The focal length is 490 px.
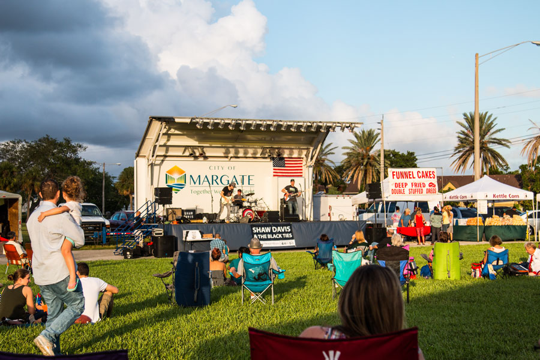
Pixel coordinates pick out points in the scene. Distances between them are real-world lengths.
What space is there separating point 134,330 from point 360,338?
4597 mm

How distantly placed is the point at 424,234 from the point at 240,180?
836cm

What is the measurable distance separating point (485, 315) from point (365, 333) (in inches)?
210

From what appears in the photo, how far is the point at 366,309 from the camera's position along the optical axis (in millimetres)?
2154

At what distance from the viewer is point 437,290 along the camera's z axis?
8.91 metres

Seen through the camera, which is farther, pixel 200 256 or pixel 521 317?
pixel 200 256

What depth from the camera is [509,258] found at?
1371cm

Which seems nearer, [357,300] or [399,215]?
[357,300]

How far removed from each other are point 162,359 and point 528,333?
4.19m

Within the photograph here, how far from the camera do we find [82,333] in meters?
5.86

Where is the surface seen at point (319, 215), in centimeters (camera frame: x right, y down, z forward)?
(240, 173, 2361)

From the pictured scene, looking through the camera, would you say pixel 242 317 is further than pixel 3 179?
No

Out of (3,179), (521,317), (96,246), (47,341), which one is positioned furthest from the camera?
(3,179)

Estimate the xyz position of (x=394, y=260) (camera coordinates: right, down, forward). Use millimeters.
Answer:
(2197, 1413, 8602)

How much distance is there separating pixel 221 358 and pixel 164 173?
16.4 m

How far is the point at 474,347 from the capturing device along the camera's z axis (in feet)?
17.0

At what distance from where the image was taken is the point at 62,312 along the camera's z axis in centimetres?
436

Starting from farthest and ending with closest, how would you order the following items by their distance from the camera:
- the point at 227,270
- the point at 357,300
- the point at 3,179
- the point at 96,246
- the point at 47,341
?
the point at 3,179
the point at 96,246
the point at 227,270
the point at 47,341
the point at 357,300

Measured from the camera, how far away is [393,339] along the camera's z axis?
7.00ft

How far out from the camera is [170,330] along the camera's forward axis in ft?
19.9

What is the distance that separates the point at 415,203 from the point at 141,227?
52.4 ft

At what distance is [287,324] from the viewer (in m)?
6.27

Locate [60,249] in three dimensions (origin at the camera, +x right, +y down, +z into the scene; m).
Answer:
(-1.86, 0.62, 4.33)
